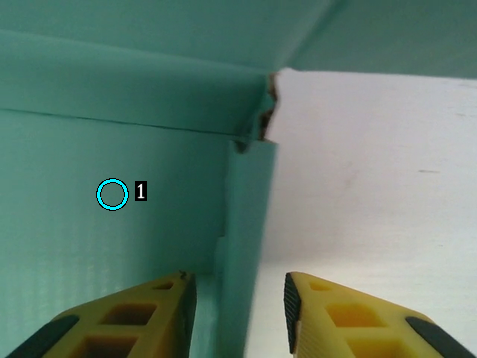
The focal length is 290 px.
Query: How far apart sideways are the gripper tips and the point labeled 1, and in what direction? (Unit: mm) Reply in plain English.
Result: The left/right displacement of the point labeled 1 relative to the tool tip is 40 mm left.
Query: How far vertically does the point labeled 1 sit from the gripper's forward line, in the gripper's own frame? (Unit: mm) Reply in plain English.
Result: Looking through the wrist camera, the vertical separation between the gripper's forward line and the point labeled 1 is 30 mm up.
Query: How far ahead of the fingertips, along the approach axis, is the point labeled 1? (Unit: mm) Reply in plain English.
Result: Along where the gripper points, the separation between its tips and the point labeled 1 is 9 mm.
